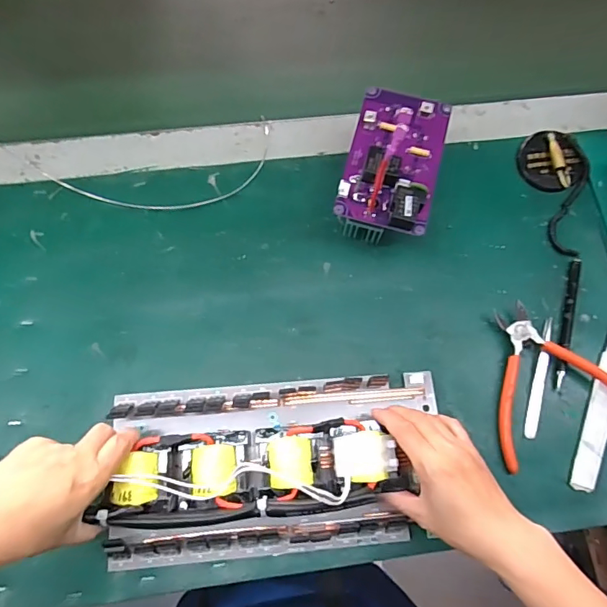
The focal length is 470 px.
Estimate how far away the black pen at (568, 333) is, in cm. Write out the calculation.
Edge pixels: (575, 258), (558, 391)
True size across the line of sight ≈ 13.2 cm
Size in the image = √((575 - 558)² + (391 - 258)²) = 134 px
Distance = focal length × true size / size in the image = 470 × 13.2 / 134 = 46.3 cm
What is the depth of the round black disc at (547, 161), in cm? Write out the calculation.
Edge pixels: (515, 161), (587, 161)
True size across the line of sight ≈ 7.8 cm
Size in the image = 587 - 515 = 72 px
Distance = focal length × true size / size in the image = 470 × 7.8 / 72 = 50.9 cm
